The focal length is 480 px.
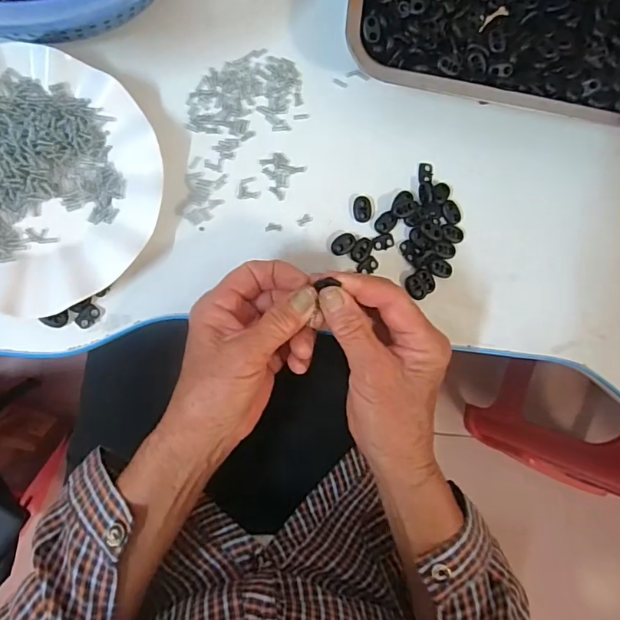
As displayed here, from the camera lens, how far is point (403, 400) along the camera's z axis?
304mm

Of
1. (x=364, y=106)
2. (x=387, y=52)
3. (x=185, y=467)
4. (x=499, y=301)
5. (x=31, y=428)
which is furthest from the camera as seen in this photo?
(x=31, y=428)

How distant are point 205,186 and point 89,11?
0.145 metres

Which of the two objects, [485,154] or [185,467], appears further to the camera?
[485,154]

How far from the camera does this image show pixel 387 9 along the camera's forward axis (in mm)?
350

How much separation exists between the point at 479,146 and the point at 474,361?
76.3 centimetres

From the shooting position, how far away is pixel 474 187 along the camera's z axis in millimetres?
419

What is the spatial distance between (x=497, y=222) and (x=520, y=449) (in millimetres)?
763

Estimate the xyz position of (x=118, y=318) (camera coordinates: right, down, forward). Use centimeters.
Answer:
(-14.6, 0.4, 36.0)

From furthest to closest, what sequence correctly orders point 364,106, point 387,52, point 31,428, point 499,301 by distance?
1. point 31,428
2. point 499,301
3. point 364,106
4. point 387,52

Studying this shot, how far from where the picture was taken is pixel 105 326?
1.175 ft

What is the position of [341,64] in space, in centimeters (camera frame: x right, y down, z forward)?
(2.6, -21.0, 38.9)

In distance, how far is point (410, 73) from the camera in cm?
35.7

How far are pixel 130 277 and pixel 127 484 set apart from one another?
0.142 meters

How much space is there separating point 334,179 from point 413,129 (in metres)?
0.087

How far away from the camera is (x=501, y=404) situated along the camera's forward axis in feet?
3.506

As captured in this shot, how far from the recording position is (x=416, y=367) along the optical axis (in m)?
0.312

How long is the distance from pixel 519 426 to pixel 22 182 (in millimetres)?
989

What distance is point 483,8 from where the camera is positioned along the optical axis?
1.344 feet

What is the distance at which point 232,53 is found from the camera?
36.4 cm

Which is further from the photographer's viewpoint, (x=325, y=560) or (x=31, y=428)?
(x=31, y=428)

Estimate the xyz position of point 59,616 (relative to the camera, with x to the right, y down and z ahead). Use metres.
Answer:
(-0.148, 0.176, 0.301)

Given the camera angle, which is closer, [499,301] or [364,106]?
[364,106]
